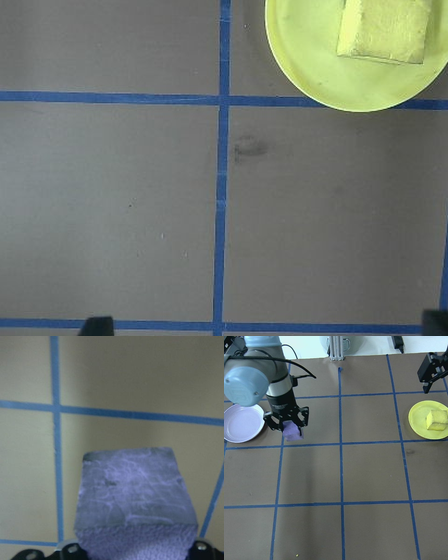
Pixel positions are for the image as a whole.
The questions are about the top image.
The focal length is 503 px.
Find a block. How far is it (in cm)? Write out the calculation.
Position in the image: (385, 24)
Endpoints: (341, 19), (427, 30)
Span in pixels = sqrt((427 - 341)**2 + (30 - 19)**2) = 87 px
Physical span ~ 7.8 cm
Distance from the camera = focal length * physical span / span in pixels = 503 * 7.8 / 87 = 45.1 cm
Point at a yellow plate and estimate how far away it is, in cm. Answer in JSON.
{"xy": [312, 7], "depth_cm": 48.1}
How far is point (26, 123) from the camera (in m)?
0.50
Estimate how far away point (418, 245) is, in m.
0.52
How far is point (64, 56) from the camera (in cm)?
48.9
